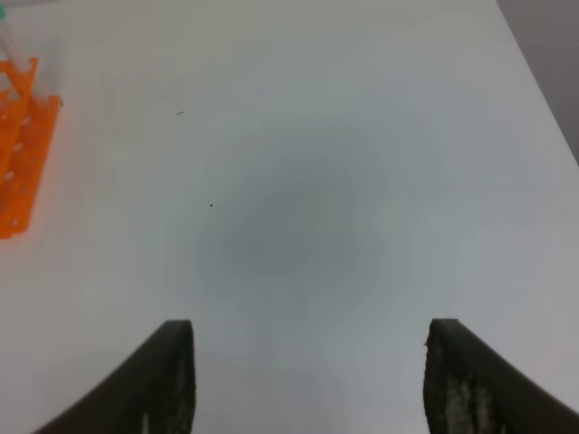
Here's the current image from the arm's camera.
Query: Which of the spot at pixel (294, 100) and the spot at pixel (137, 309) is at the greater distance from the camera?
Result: spot at pixel (294, 100)
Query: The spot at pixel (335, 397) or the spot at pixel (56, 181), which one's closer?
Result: spot at pixel (335, 397)
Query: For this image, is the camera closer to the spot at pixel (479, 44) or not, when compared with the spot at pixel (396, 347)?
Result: Nope.
